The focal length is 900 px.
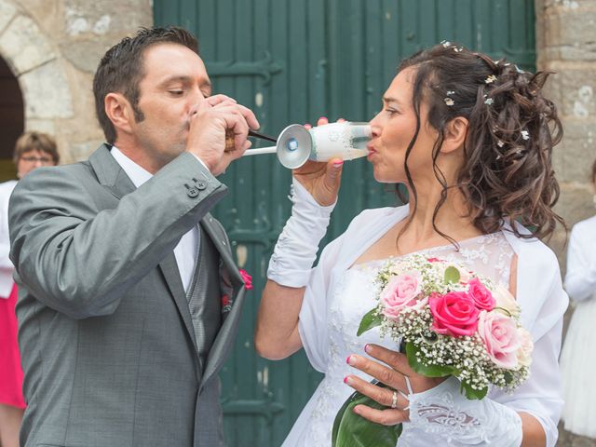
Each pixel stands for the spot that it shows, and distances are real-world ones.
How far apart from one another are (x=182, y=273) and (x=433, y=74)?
0.83 m

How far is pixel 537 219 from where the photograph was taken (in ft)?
7.73

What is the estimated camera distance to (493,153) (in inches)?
91.8

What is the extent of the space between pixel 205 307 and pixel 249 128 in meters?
0.45

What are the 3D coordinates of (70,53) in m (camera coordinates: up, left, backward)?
(0.86, 1.15, -4.55)

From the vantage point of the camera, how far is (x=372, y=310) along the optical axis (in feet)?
6.60

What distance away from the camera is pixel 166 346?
6.71 feet

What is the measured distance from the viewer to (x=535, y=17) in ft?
15.6

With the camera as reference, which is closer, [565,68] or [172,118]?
[172,118]

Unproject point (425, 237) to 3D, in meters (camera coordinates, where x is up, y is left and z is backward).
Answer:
(-0.04, -0.34, -2.39)

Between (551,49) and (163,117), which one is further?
(551,49)

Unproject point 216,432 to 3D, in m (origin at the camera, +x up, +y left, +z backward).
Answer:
(-0.50, 0.20, -2.16)

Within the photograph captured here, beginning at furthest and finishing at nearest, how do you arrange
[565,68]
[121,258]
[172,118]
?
[565,68], [172,118], [121,258]

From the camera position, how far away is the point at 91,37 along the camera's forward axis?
179 inches

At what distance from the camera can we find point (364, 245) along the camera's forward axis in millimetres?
2520

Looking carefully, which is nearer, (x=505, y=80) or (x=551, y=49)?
(x=505, y=80)

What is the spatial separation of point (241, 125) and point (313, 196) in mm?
483

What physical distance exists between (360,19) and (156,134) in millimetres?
2741

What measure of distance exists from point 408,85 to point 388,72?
2435mm

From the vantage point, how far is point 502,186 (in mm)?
2344

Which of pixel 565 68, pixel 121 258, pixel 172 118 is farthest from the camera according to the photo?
pixel 565 68

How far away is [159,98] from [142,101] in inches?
1.7

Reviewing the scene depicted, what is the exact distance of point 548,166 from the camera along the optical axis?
2.39 m
